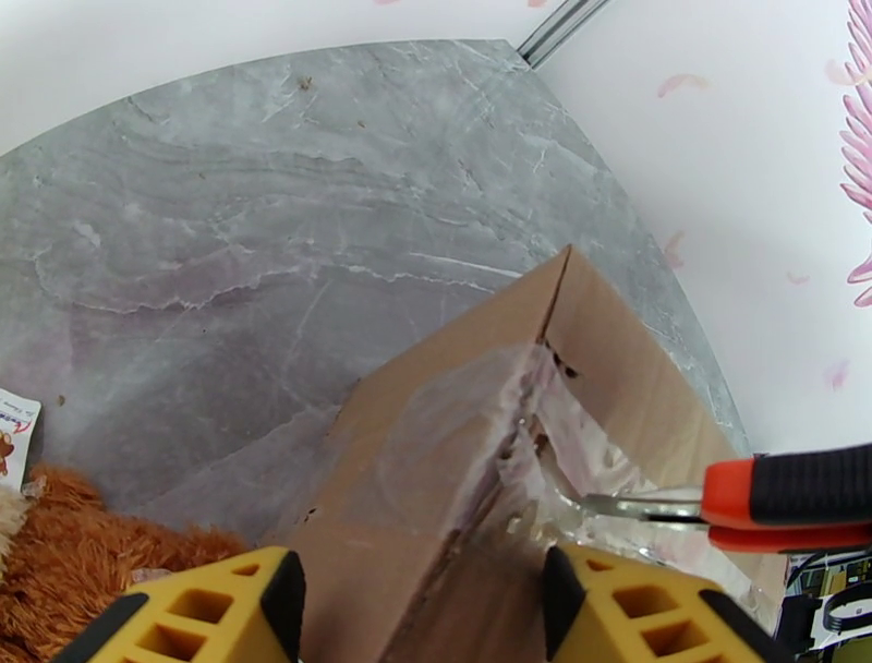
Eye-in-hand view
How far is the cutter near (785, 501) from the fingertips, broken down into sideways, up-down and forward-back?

right 7.1 cm, up 2.5 cm and back 1.5 cm

